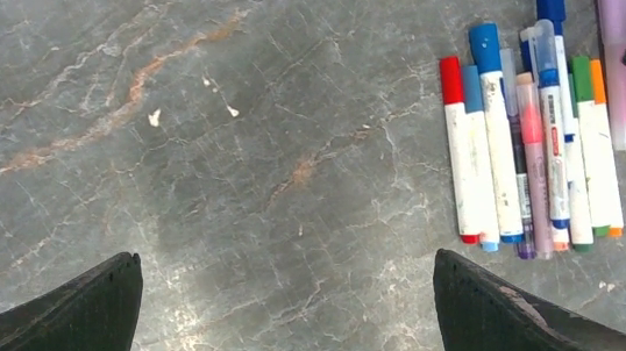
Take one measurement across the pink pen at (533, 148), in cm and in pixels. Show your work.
True span: about 12.5 cm
Edge pixels: (525, 73), (547, 259)
Span in the image = sqrt((547 - 525)^2 + (259 - 73)^2) = 187 px
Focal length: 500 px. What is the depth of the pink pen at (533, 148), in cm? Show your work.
Depth = focal length * true span / span in the image = 500 * 12.5 / 187 = 33.4 cm
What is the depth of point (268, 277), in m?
0.32
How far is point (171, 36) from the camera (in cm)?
30.5
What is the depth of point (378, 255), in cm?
32.9
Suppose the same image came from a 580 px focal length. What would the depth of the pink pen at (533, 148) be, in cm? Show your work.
Depth = focal length * true span / span in the image = 580 * 12.5 / 187 = 38.8 cm
